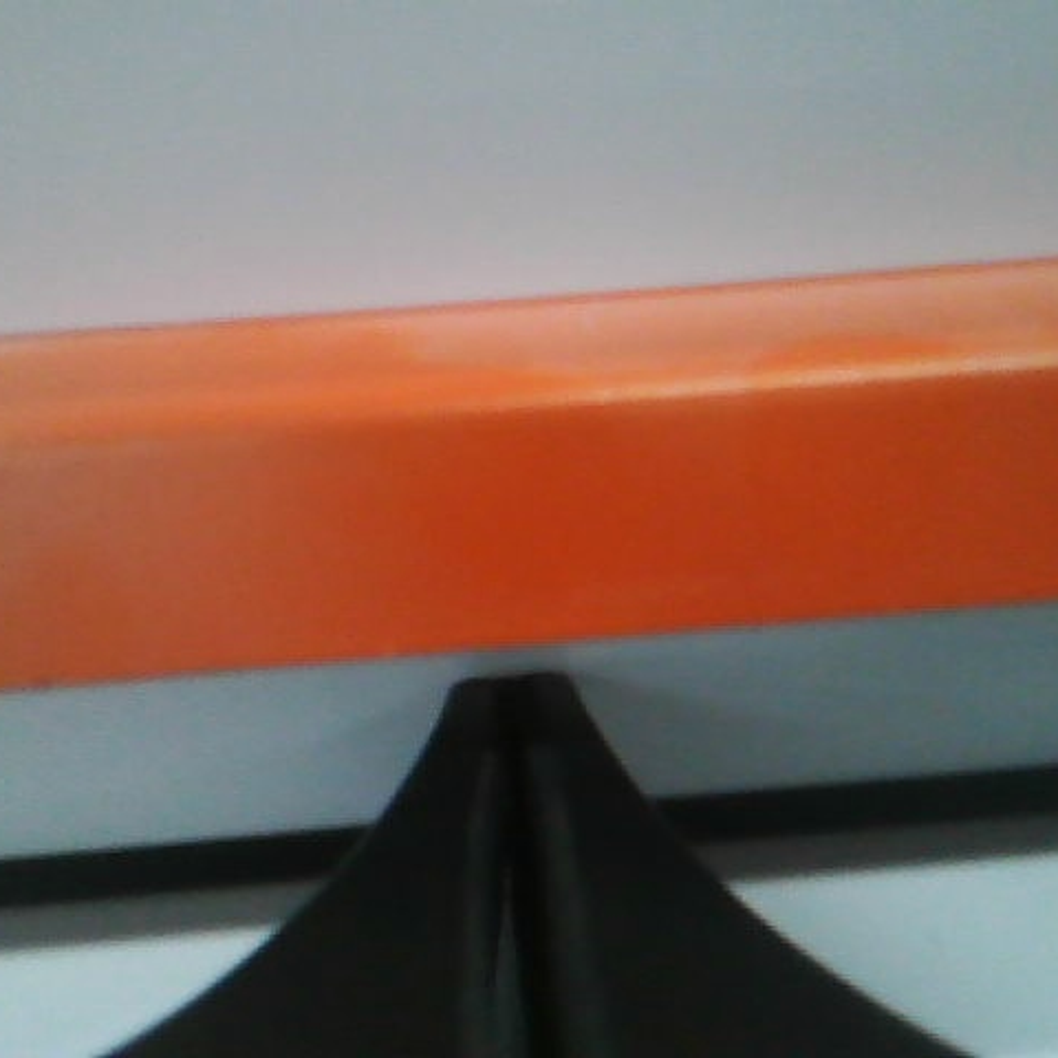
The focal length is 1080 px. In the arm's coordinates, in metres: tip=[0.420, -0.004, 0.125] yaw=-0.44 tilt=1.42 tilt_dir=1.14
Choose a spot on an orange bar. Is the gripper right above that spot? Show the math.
Orange bar: at (534, 497)
Spot straight below the gripper: (510, 751)
Error right in the picture ≈ 0.003 m
Error up in the picture ≈ -0.018 m (measured in the arm's xy plane; from this camera angle, the point appears above the landing spot)
Picture right, in the arm's axes = (cos(yaw), sin(yaw)) = (cos(-0.44), sin(-0.44)) = (0.905, -0.426)
Picture up, in the arm's axes = (-sin(yaw), cos(yaw)) = (0.426, 0.905)
Move = error right · picture right + error up · picture up = 0.003 · (0.905, -0.426) + (-0.018) · (0.426, 0.905) = (-0.005, -0.018) m
Goal = tip + move = (0.420, -0.004) + (-0.005, -0.018) = (0.415, -0.022) m
Length of the move = √((-0.005)² + (-0.018)²) = 0.019 m
Lined up (within 0.02 m)? 0.019 < 0.02, so yes
